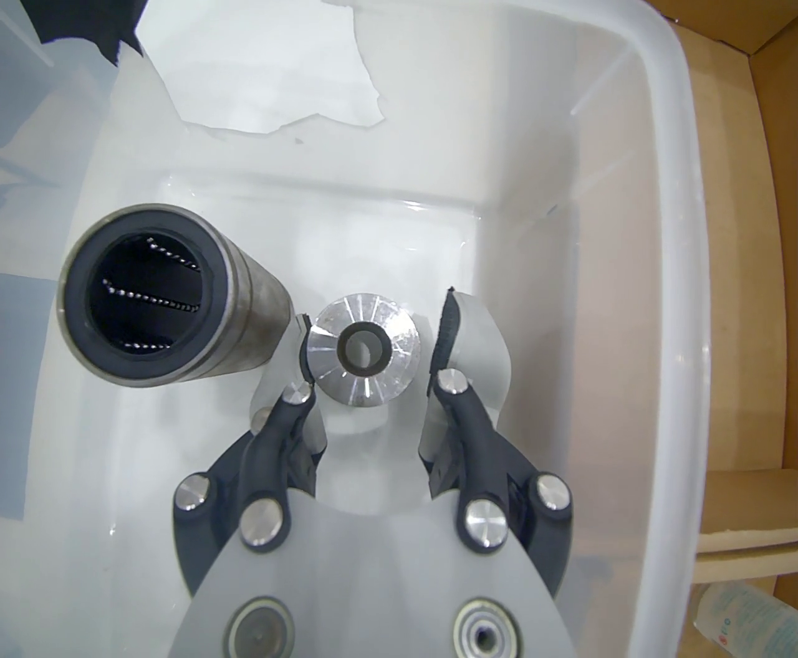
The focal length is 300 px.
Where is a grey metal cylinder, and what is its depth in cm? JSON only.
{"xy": [159, 300], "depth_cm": 9.9}
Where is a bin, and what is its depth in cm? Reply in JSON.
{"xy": [527, 170], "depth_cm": 12.0}
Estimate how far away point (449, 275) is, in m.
0.16
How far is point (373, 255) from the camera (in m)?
0.16
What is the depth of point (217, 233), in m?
0.08
